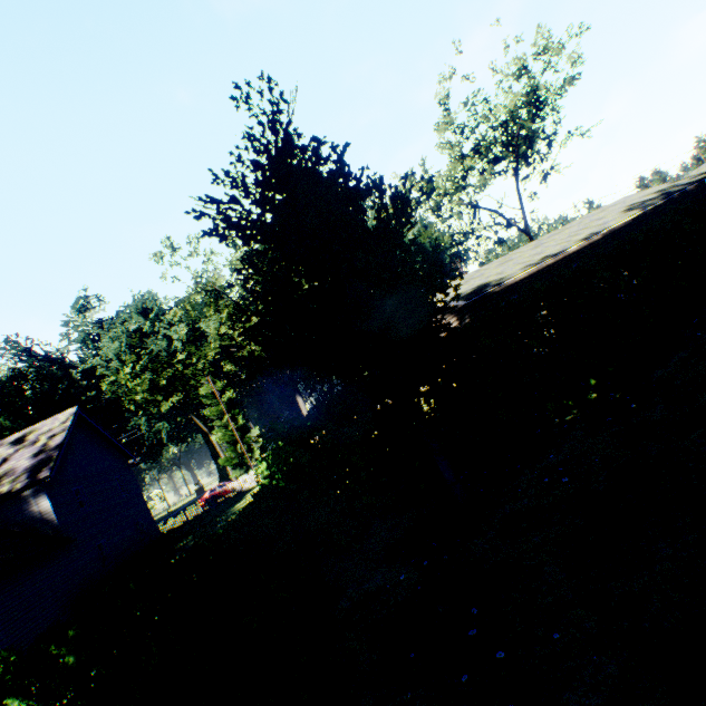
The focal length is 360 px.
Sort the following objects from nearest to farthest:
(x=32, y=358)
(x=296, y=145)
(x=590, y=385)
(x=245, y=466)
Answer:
(x=296, y=145) → (x=590, y=385) → (x=245, y=466) → (x=32, y=358)

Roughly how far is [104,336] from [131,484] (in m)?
41.5

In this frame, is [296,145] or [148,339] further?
[148,339]

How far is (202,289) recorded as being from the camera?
30.3m

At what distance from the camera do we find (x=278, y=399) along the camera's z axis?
72900 millimetres

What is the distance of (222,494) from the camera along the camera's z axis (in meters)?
33.8

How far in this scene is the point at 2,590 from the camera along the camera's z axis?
14.3 m

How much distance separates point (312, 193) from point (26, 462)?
2469 cm

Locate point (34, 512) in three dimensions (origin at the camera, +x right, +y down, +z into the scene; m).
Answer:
(-16.67, 8.34, 18.67)

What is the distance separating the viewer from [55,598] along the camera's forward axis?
53.7 ft

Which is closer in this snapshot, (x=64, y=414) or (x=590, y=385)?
(x=590, y=385)

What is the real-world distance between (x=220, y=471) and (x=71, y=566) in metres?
50.5

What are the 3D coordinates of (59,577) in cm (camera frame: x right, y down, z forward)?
(-1409, 1076, 1715)

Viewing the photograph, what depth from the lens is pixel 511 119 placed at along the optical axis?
34.3m

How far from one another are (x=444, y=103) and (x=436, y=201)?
40.7 ft

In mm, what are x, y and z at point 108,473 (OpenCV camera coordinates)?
(-17307, 8539, 25292)

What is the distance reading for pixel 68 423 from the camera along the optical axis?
22.9 m

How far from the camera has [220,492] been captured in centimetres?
3381

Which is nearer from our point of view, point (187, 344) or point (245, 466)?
point (245, 466)

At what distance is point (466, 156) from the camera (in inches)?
1304

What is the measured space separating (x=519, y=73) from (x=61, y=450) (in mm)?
46901

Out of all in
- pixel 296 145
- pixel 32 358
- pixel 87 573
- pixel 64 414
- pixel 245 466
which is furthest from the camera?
pixel 32 358

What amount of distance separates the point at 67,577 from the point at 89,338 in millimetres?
53820
